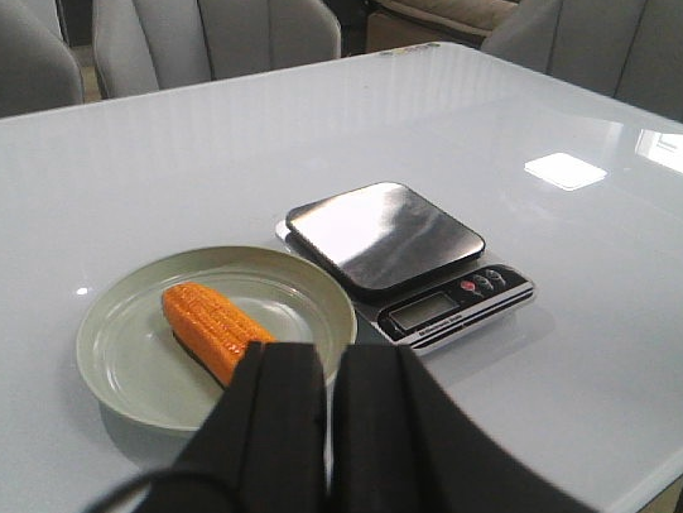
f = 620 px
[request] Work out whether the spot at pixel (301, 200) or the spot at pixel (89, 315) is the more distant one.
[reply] The spot at pixel (301, 200)
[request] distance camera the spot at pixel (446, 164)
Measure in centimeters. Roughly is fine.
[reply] 75 cm
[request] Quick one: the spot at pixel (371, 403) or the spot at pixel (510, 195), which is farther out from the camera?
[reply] The spot at pixel (510, 195)
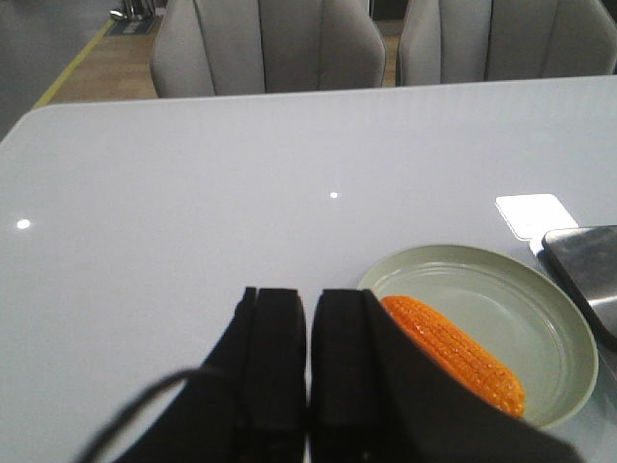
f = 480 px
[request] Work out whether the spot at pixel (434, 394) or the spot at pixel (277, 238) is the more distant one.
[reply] The spot at pixel (277, 238)
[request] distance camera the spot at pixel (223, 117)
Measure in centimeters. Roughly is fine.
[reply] 77 cm
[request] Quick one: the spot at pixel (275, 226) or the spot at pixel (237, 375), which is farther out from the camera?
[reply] The spot at pixel (275, 226)
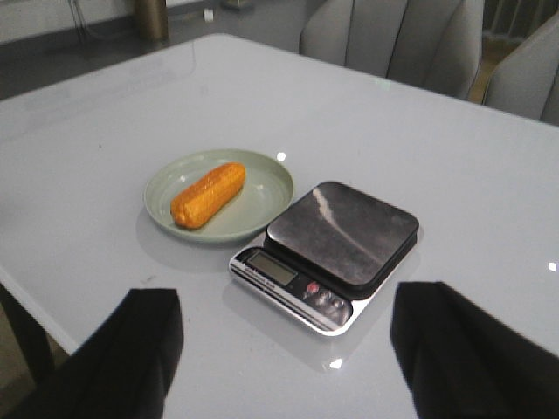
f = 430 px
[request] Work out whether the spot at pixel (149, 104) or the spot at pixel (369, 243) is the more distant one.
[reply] The spot at pixel (149, 104)
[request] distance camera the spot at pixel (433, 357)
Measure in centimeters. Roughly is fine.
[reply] 9 cm
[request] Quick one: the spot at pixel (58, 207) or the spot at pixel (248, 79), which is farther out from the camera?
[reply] The spot at pixel (248, 79)
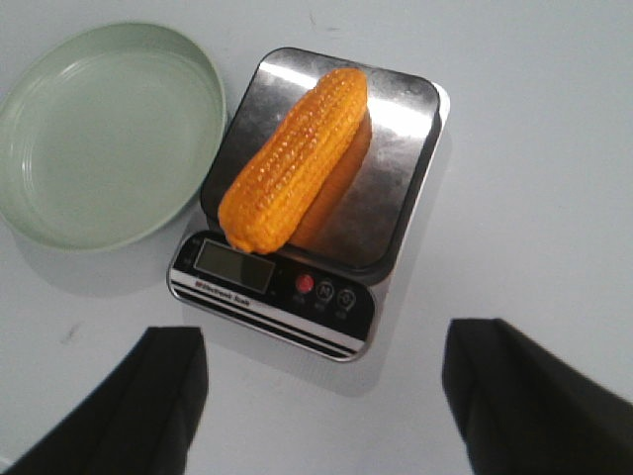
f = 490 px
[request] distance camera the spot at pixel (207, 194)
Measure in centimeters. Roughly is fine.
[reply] 34 cm
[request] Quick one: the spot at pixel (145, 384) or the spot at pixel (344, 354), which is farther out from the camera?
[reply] The spot at pixel (344, 354)
